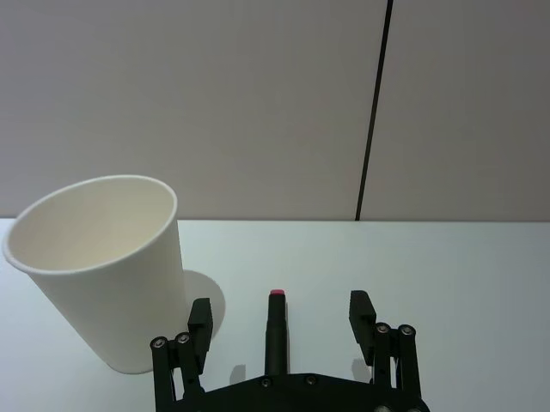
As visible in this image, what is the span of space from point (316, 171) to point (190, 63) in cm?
14.5

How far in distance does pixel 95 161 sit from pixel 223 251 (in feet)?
0.502

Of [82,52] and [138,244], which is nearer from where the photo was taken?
[138,244]

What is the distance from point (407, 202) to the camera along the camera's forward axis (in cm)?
33.9

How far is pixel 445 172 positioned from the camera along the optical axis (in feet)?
1.041

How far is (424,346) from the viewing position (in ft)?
0.806

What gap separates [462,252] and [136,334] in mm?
285

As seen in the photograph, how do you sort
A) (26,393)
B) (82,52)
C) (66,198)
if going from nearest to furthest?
(66,198) < (26,393) < (82,52)

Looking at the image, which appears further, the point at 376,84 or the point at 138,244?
the point at 376,84

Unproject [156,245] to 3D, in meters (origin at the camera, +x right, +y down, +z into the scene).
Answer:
(-0.060, 0.020, 0.174)

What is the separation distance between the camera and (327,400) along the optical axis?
4.00 inches

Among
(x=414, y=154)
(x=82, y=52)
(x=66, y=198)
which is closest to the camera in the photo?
(x=66, y=198)

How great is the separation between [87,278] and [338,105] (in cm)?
22.4

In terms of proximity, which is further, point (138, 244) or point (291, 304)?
point (291, 304)

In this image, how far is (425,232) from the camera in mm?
337

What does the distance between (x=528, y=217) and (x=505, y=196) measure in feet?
0.138

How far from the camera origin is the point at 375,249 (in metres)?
0.322

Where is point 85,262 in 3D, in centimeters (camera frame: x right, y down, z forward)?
(-12.4, 3.7, 22.3)

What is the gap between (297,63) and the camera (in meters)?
0.267

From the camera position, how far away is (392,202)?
339mm

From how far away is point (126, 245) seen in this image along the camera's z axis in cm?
24.2

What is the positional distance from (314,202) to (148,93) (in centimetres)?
18.4

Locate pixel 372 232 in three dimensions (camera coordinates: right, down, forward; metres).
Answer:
(0.100, 0.026, 0.340)
